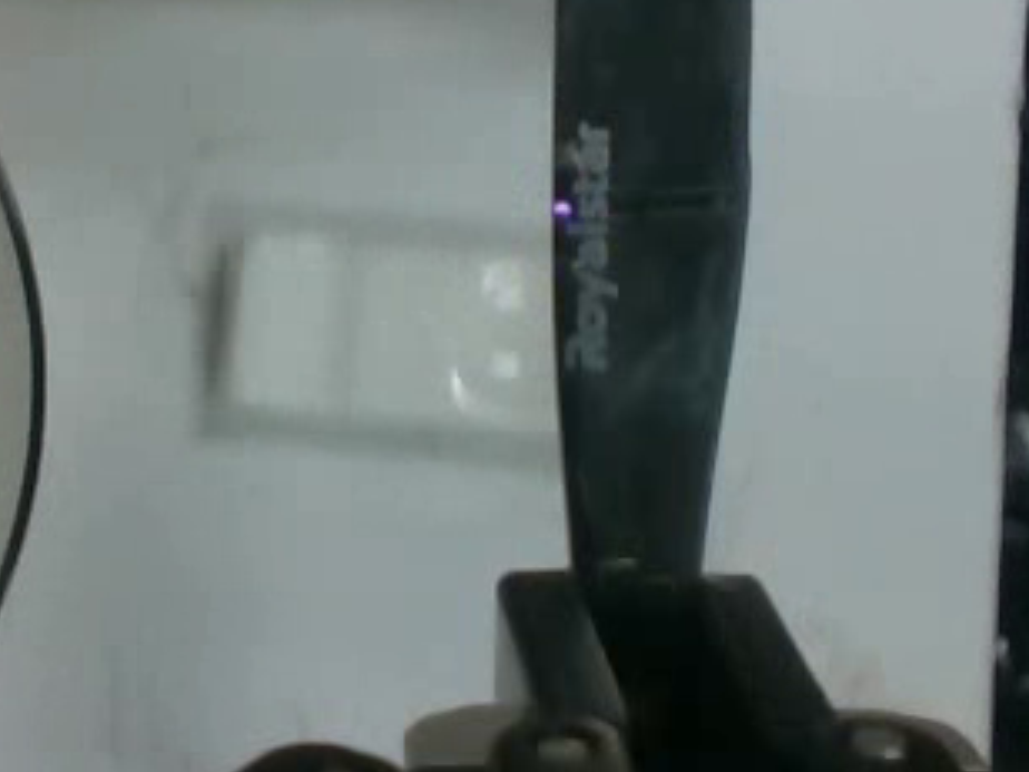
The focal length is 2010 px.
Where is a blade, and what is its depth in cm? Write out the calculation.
Location: (649, 198)
Edge pixels: (559, 46), (746, 46)
Size in pixels = 746 − 559 = 187 px
Real size ≈ 1.6 cm
Distance = focal length × real size ÷ size in pixels = 2010 × 1.6 ÷ 187 = 17.2 cm
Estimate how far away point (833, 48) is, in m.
0.366
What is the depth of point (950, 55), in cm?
36.8
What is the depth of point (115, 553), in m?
0.351
